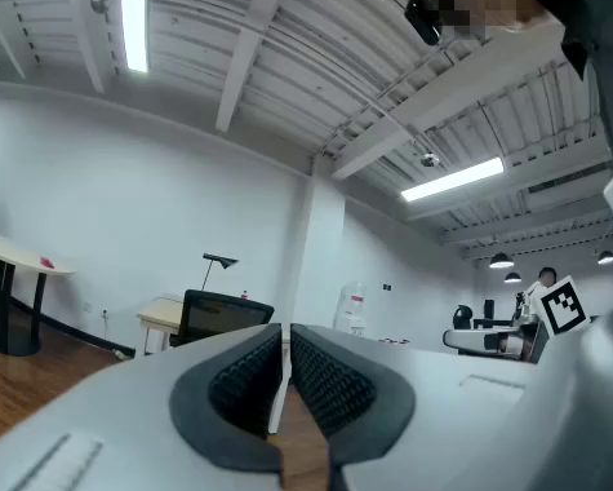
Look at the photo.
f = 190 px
Okay, the office chair at 218,318 versus the spot at 160,63: which one's closer to the camera? Use a full sentence.
In the comparison between the office chair at 218,318 and the spot at 160,63, the closer to the camera is the office chair at 218,318.

Could you figure out which of the spot at 381,167 and the spot at 208,191 is farther away? Use a full sentence.
In this photo, of the spot at 381,167 and the spot at 208,191, the more distant one is the spot at 381,167.

Please give distance of the office chair at 218,318 from the spot at 160,63. Use a full sentence.
A string stretched from the office chair at 218,318 to the spot at 160,63 would measure 2.71 m.

Could you work out the distance between the spot at 212,78 and the spot at 229,153? Use a full sentence.
Measured point to point, the spot at 212,78 and the spot at 229,153 are 0.93 m apart.

Give the 3D distance separating the spot at 208,191 and the spot at 271,213. Use a full sentence.
The straight-line distance between the spot at 208,191 and the spot at 271,213 is 0.82 m.

Please report the distance between the lens and the spot at 271,213. Use a full sentence.
From the viewpoint of this photo, the spot at 271,213 is 2.39 m away.

Give me the range from the camera to the spot at 229,153. Use a full sentence.
The depth of the spot at 229,153 is 2.16 m.

